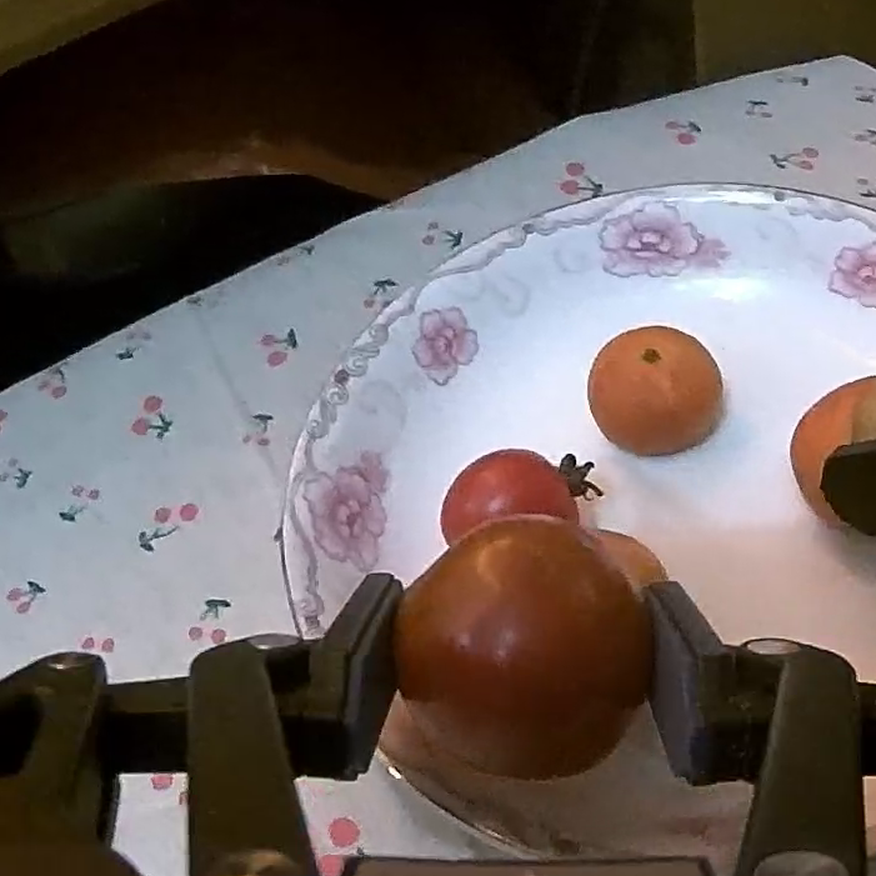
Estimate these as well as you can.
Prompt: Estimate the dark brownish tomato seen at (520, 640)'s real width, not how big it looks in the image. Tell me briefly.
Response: About 0.04 meters across.

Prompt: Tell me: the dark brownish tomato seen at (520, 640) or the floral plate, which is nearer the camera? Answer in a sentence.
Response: The closer one is the dark brownish tomato.

